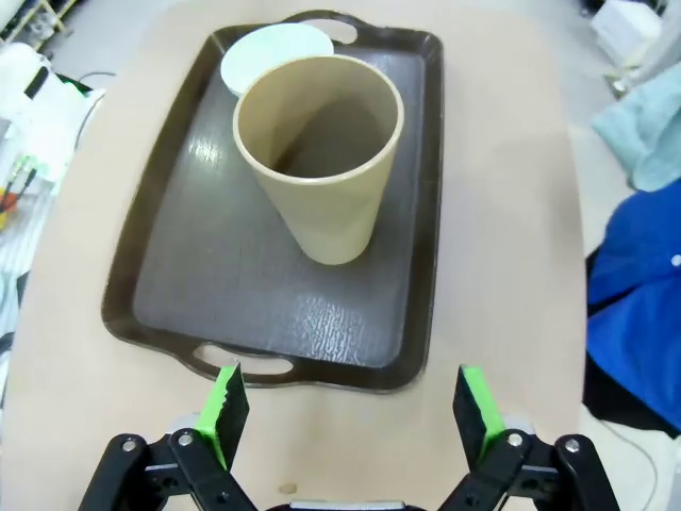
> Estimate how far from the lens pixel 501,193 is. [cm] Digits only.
34.8
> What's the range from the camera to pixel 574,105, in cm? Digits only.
142.6
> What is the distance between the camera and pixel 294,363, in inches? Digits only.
12.0
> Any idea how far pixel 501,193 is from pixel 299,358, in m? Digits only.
0.241
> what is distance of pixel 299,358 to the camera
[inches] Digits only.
12.0
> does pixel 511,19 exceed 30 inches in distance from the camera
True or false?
False
